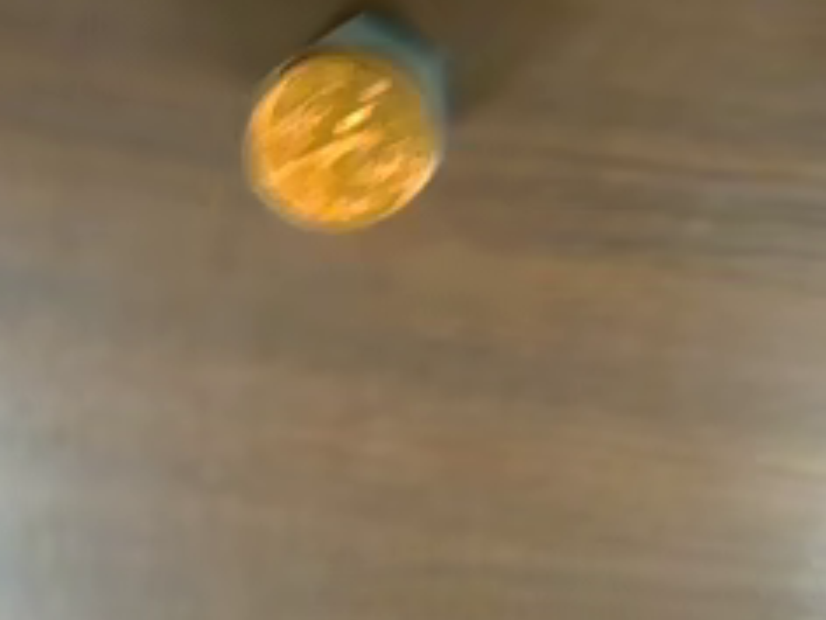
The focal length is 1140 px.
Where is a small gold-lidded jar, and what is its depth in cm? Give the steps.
Location: (348, 113)
Edges: (301, 57), (402, 208)
Size in pixels = sqrt((402 - 301)^2 + (208 - 57)^2) = 182 px
Physical size ≈ 3.9 cm
Distance from the camera = focal length * physical size / size in pixels = 1140 * 3.9 / 182 = 24.4 cm
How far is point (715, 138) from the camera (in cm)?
30.1
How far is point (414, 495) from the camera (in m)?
0.333
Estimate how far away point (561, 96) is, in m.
0.296
